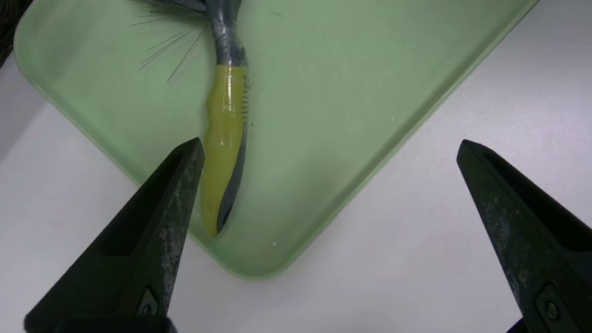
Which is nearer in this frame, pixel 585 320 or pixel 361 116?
pixel 585 320

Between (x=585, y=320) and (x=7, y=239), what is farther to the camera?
(x=7, y=239)

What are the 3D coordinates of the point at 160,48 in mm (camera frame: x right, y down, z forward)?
(-100, -87, 253)

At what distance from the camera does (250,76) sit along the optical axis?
9.61 inches

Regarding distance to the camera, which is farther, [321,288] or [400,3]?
[321,288]

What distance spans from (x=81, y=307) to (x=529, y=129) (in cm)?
25.6

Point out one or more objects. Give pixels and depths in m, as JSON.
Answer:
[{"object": "brush", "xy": [223, 129], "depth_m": 0.219}, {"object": "green tray", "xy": [389, 50], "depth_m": 0.229}]

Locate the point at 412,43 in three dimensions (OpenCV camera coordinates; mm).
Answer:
(79, -83, 227)

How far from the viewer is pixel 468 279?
23.3 cm

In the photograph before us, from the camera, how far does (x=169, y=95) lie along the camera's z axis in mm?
254

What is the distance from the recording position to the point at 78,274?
0.228ft

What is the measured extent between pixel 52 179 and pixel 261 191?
0.571ft

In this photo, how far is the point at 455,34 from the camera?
0.729 ft

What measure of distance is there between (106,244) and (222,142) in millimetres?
147

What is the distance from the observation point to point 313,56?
23.7 cm

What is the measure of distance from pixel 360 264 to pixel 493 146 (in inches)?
4.82

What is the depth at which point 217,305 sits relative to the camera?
262 millimetres

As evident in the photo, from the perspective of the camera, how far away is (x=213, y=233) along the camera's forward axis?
236 mm
